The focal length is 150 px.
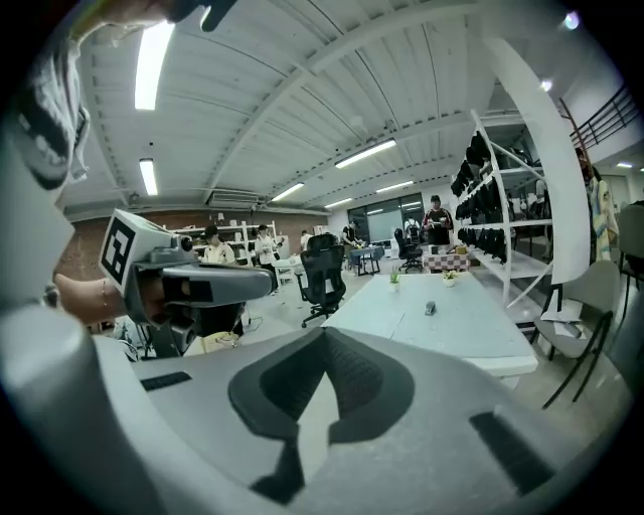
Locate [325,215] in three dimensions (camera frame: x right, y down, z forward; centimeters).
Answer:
(8.9, -144.3, 599.1)

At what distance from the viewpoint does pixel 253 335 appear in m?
1.782

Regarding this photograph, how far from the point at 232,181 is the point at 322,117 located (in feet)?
8.589

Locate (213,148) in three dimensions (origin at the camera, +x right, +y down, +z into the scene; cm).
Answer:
(-183.8, -173.4, 191.2)

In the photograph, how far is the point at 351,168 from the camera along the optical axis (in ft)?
12.128

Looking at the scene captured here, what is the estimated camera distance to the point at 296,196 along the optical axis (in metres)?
5.136

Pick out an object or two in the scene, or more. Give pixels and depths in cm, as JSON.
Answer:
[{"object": "dark stapler", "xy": [430, 308], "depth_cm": 45.2}]

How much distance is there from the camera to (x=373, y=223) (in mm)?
5219

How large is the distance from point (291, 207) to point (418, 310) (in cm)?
542.6

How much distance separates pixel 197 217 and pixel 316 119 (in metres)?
3.827

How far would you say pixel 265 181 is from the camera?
11.903 feet

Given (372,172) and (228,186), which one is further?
(372,172)

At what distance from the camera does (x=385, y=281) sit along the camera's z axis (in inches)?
36.24

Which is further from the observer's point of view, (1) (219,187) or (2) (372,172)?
(2) (372,172)

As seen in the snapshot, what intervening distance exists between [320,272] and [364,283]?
2.009 meters

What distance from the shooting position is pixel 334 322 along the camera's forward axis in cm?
53.9

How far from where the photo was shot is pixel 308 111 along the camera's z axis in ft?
5.503

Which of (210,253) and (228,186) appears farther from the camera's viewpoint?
(228,186)
